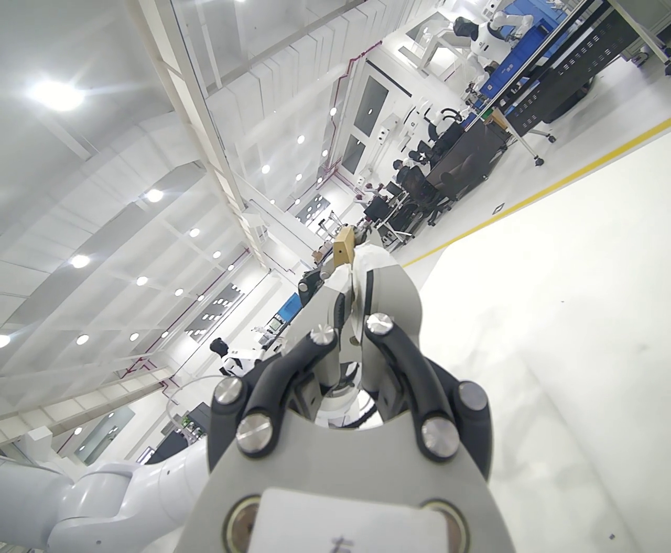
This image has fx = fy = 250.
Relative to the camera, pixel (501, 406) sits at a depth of 24.0 cm.
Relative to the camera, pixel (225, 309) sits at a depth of 584.0 cm.
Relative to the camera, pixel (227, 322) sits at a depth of 570.6 cm.
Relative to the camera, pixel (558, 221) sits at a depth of 35.0 cm.
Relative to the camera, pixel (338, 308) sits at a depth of 10.3 cm.
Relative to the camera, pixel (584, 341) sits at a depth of 21.0 cm.
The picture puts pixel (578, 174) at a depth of 154.0 cm.
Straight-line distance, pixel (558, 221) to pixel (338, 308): 41.5 cm.
